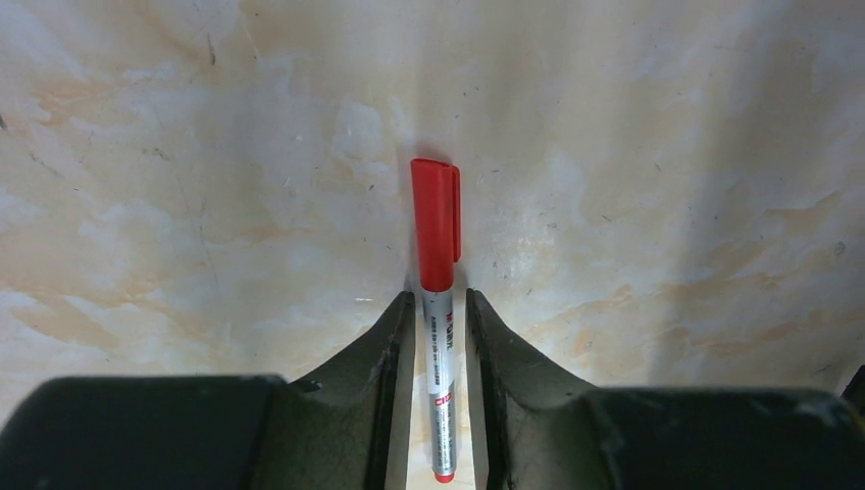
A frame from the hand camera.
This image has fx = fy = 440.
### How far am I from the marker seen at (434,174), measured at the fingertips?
4.6 centimetres

